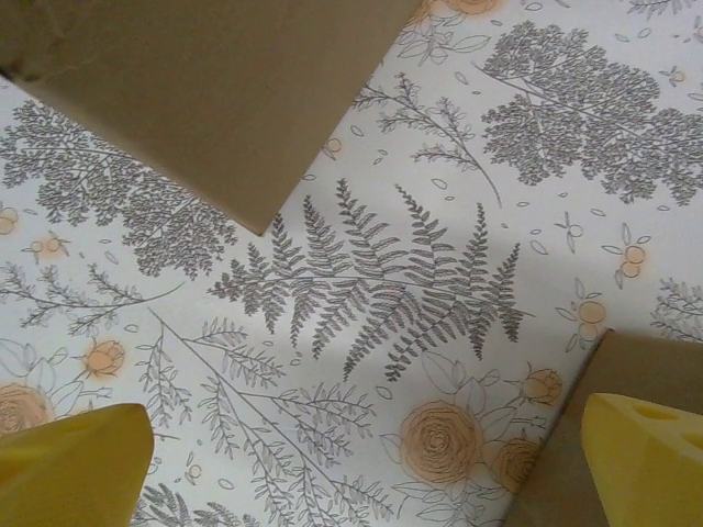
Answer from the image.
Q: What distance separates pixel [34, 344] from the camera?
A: 22.2 cm
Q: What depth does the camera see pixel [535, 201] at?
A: 22.0 cm
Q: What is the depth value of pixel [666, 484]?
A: 6.9 cm
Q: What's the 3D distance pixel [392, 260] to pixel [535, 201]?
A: 8.0 cm
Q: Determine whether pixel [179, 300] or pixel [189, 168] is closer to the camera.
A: pixel [189, 168]
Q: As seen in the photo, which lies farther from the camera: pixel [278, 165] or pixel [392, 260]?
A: pixel [392, 260]
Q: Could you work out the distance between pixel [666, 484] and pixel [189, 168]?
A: 12.7 cm
